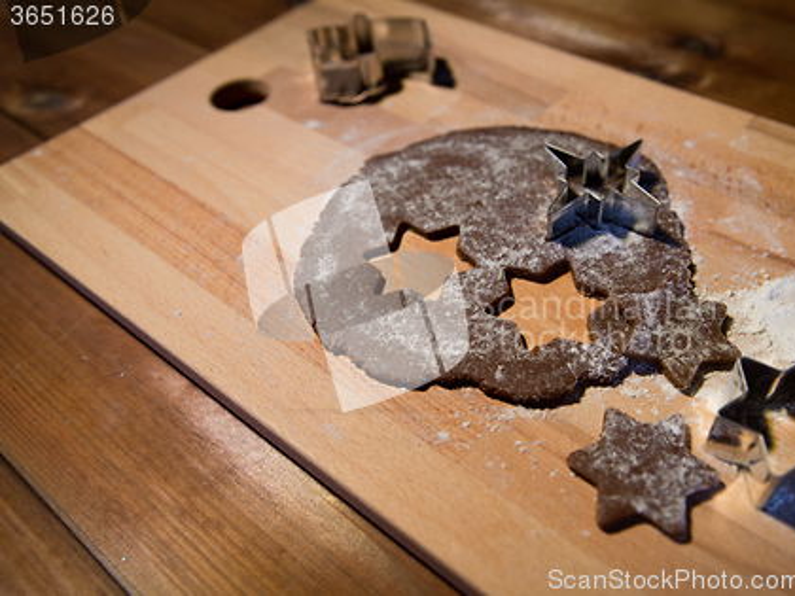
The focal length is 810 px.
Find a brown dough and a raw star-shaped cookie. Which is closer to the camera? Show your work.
Brown dough: at (508, 248), depth ≈ 39.1 cm
Raw star-shaped cookie: at (644, 473), depth ≈ 31.6 cm
Compare the depths: 31.6 < 39.1
Closer: raw star-shaped cookie
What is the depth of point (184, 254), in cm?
40.9
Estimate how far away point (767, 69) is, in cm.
51.8
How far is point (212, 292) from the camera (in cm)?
39.1
